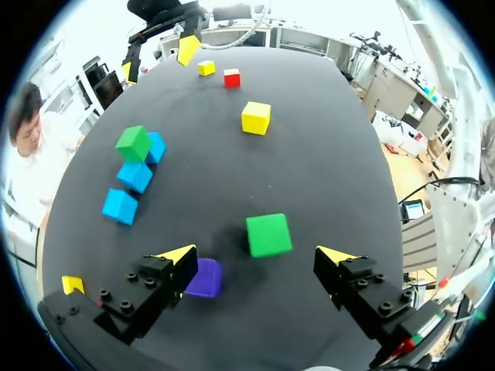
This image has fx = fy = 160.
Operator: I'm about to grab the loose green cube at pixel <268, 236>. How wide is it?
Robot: Just about 3.3 centimeters.
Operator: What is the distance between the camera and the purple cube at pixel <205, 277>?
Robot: About 10.3 centimeters.
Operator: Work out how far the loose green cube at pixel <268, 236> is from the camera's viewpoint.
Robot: Around 11.9 centimeters.
